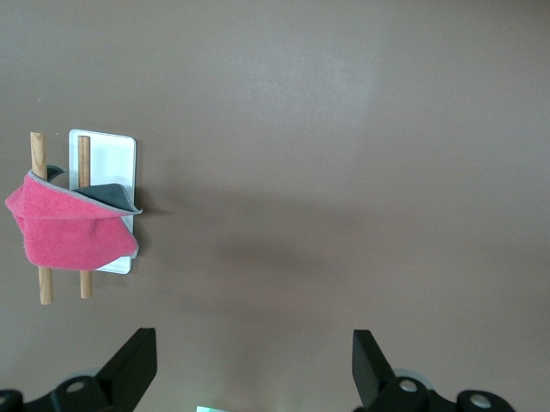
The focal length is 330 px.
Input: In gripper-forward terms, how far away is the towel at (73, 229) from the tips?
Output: 293 millimeters
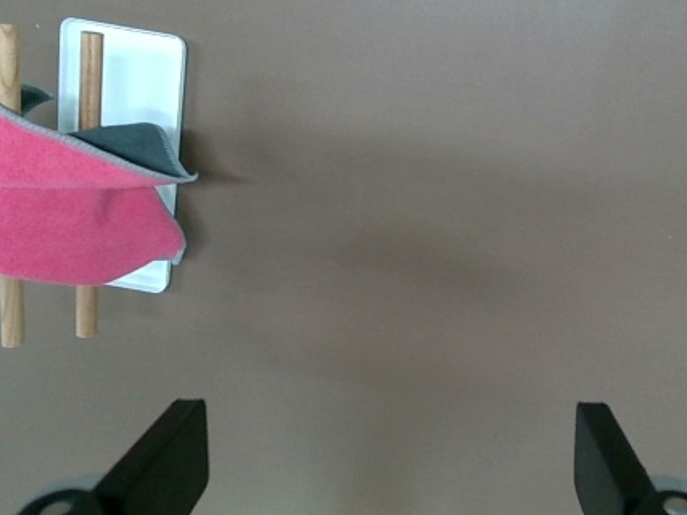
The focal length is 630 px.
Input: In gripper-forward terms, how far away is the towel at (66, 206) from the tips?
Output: 291 millimeters
